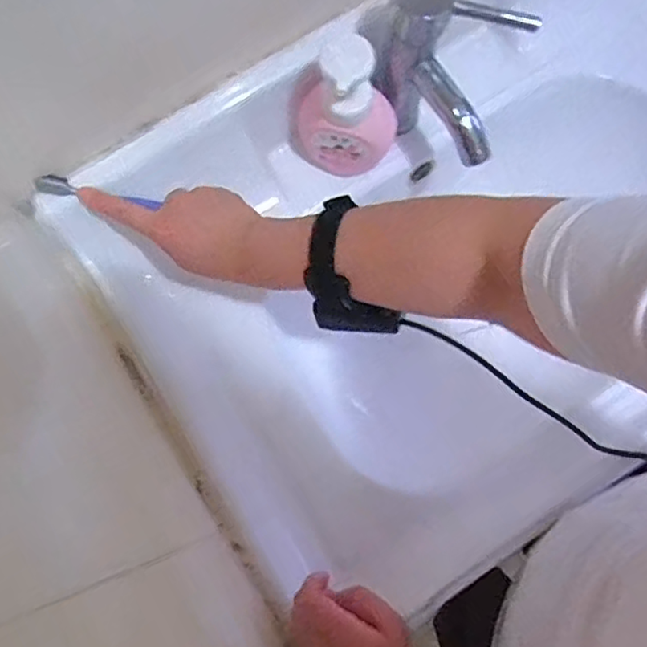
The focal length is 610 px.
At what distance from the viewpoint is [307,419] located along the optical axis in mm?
572

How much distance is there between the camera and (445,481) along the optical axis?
557 mm

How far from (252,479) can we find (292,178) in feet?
0.98

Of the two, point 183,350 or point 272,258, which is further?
point 183,350

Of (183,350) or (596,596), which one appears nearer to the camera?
(596,596)

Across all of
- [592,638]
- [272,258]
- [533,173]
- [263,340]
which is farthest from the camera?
[533,173]

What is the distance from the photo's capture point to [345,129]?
21.21 inches

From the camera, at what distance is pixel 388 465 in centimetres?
56.4

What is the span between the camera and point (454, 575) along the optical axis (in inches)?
20.51

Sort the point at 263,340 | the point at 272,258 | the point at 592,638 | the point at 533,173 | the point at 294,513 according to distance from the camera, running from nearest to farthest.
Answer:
the point at 592,638, the point at 272,258, the point at 294,513, the point at 263,340, the point at 533,173

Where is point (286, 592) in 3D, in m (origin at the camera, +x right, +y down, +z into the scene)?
(-0.030, 0.218, 0.491)

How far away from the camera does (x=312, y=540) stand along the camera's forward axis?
525 mm

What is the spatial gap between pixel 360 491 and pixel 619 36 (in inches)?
21.52

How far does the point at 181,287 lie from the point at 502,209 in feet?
1.10

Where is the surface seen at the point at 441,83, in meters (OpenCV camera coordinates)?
(0.101, -0.206, 0.519)

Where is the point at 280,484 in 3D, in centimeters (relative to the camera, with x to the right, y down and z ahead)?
(-3.8, 14.3, 54.0)

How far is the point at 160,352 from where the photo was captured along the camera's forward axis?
1.816ft

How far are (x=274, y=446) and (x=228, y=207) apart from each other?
218mm

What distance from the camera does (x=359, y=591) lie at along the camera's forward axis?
1.495 ft

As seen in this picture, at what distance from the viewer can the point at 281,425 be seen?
0.56 meters

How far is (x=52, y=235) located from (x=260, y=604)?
0.36 meters

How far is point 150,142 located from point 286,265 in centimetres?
17.5

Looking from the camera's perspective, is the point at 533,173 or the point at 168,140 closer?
the point at 168,140
